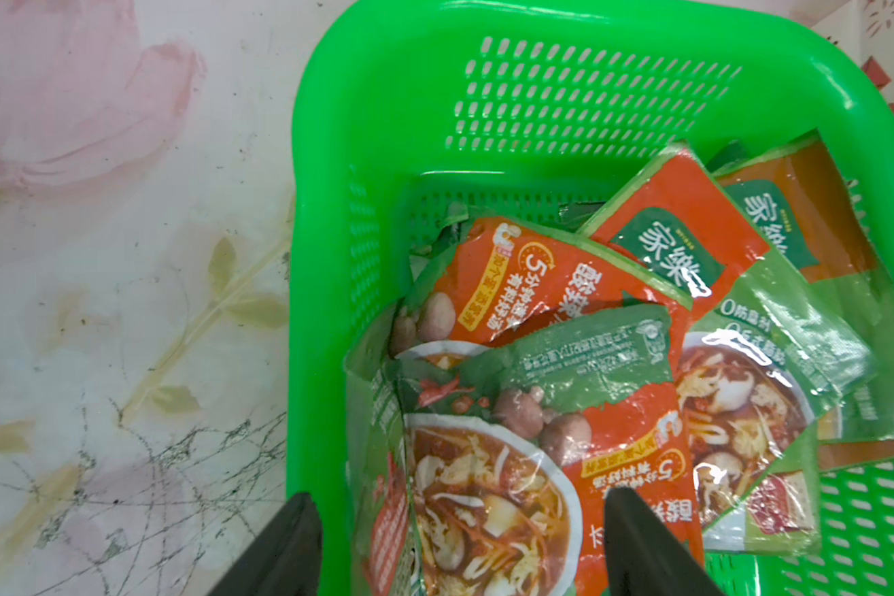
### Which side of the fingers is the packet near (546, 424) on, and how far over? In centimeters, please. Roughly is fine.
3 cm right.

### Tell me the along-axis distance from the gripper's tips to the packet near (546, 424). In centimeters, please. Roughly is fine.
6 cm.

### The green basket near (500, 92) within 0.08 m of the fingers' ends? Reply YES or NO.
NO.

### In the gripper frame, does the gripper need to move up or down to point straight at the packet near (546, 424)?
Down.

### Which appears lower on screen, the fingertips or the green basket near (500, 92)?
The fingertips.

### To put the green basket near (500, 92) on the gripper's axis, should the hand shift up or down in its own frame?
Up.

